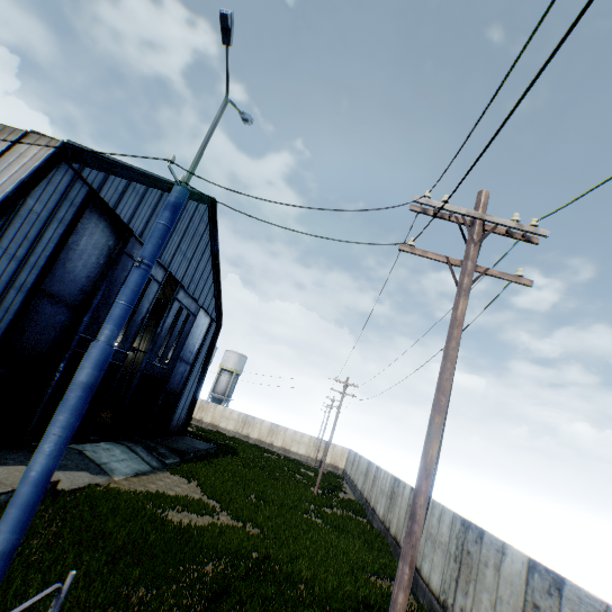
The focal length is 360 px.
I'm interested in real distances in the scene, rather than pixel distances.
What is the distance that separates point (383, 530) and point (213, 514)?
11401 mm

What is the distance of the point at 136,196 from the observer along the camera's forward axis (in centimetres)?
1793

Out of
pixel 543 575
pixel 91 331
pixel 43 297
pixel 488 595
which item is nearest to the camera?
pixel 543 575

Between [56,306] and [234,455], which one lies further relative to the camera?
[234,455]

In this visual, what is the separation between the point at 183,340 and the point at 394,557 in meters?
19.8

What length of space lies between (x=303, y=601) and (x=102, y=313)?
582 inches

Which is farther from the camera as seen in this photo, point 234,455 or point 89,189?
point 234,455

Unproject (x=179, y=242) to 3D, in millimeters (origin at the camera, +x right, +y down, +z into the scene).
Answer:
(-8040, -4016, 23208)

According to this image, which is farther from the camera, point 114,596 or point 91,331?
point 91,331

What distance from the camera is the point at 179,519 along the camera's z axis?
48.3 ft

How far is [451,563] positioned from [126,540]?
10772 mm

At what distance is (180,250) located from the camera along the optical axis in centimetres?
2364

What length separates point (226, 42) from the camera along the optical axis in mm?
5851

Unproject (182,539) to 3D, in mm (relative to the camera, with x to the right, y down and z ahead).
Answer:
(-4225, 8033, 12283)

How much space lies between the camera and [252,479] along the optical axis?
2586cm

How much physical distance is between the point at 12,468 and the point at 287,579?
33.5ft

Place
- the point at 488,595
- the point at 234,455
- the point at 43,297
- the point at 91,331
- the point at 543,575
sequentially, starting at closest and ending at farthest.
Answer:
the point at 543,575 → the point at 488,595 → the point at 43,297 → the point at 91,331 → the point at 234,455

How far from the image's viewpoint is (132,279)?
17.2 feet

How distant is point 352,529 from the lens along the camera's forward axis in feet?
66.2

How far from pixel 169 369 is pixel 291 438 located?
30179 millimetres

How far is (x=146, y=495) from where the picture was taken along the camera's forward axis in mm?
15614

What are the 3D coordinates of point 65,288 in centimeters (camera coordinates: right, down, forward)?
(-1042, -74, 1590)

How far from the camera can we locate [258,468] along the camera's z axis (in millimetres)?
30629
